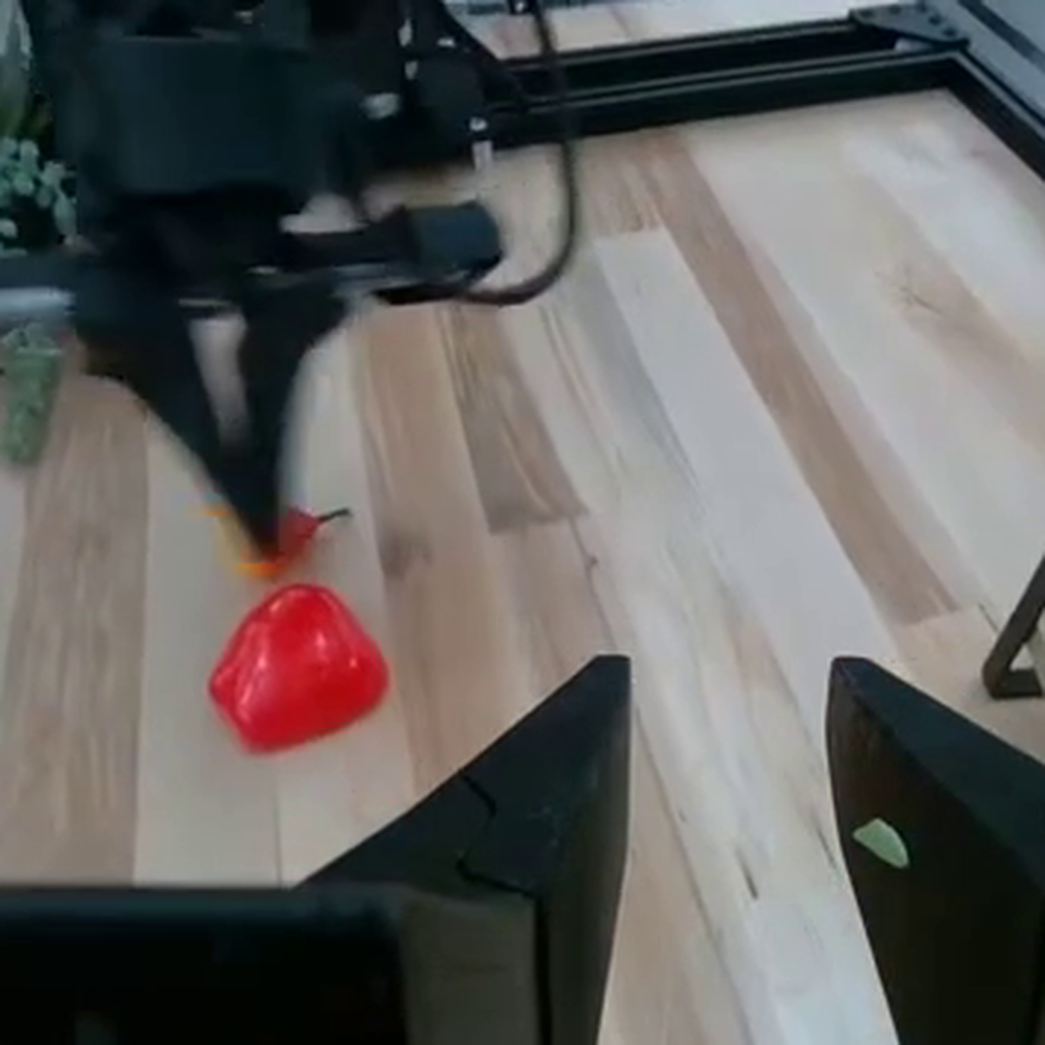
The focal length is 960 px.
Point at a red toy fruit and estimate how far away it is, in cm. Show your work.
Pixel: (297, 679)
Edges: (224, 717), (358, 627)
Apparent size = √((358 - 224)² + (717 - 627)²) = 161 px
Actual size ≈ 5.0 cm
Distance from the camera = focal length · actual size / apparent size = 960 · 5.0 / 161 = 29.8 cm
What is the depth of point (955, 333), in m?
0.46
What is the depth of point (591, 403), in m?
0.43
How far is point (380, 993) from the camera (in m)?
0.04
